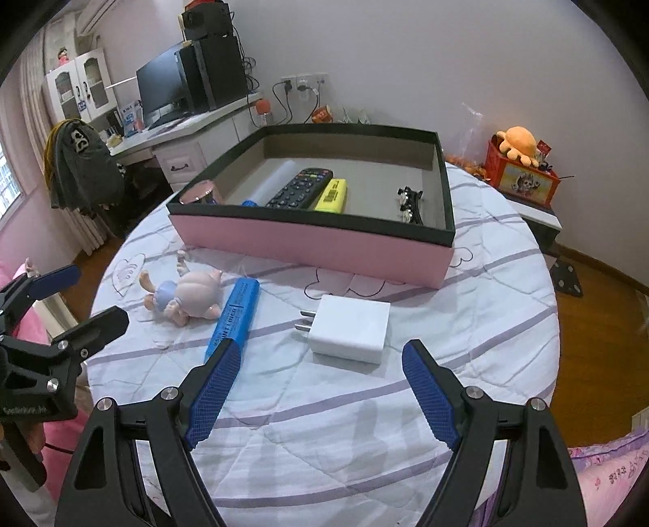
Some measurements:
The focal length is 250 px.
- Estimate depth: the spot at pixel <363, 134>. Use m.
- 0.324 meters
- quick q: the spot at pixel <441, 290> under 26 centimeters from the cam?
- yes
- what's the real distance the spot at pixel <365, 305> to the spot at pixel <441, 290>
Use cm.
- 7.4 centimeters
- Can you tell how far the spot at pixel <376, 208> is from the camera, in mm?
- 265 millimeters
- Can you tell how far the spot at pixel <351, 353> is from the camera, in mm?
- 155 millimeters
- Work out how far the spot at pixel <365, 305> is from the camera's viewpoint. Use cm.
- 16.8 centimeters
